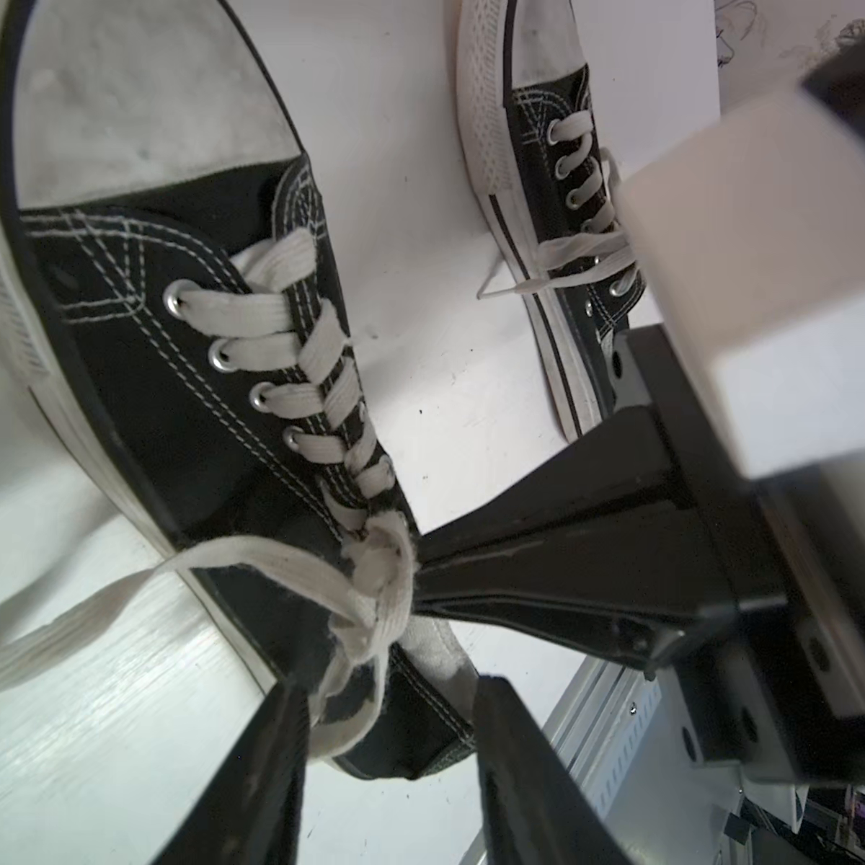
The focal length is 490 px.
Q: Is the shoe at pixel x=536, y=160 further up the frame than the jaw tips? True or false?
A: true
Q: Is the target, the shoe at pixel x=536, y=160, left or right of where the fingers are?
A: right
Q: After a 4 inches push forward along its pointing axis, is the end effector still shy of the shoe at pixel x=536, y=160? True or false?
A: true
